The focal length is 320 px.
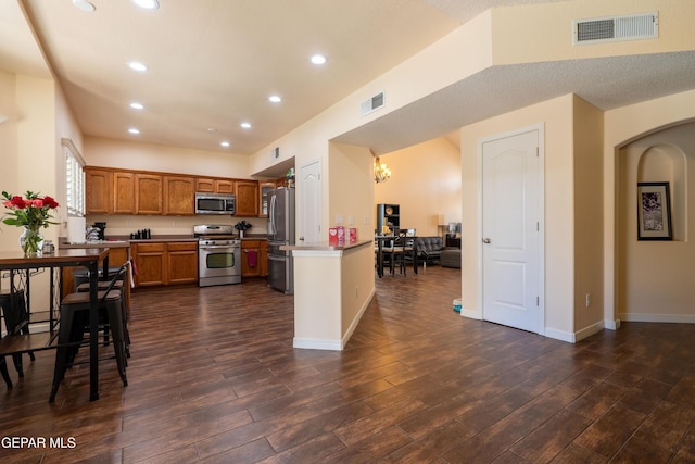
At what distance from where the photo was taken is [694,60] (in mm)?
2410

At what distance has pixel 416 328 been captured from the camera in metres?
3.51

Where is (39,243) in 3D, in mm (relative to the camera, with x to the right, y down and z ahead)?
(-2266, 88, 2385)

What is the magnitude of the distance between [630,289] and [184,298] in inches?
238

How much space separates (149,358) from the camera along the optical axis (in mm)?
2740

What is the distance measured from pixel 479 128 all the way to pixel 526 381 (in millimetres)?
2757

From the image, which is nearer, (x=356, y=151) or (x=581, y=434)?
(x=581, y=434)

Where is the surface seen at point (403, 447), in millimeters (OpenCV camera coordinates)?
(278, 1068, 1608)

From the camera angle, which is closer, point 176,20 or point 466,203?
point 176,20

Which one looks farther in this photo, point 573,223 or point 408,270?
point 408,270

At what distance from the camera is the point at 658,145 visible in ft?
12.2

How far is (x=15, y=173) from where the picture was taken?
329 centimetres

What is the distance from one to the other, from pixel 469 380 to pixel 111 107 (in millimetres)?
5347

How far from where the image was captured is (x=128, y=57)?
10.2ft

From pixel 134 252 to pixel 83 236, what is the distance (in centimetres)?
126

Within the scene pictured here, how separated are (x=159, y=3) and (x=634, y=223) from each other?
17.0ft

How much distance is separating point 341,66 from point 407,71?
26.5 inches

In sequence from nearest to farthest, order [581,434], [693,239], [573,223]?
1. [581,434]
2. [573,223]
3. [693,239]

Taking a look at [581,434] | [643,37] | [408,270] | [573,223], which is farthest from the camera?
[408,270]

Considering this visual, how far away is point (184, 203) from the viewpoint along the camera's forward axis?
6.47 metres

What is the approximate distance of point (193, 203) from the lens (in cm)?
655

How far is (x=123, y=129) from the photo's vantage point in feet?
17.8

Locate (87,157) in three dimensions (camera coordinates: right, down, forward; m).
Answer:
(-4.65, -1.34, 5.79)
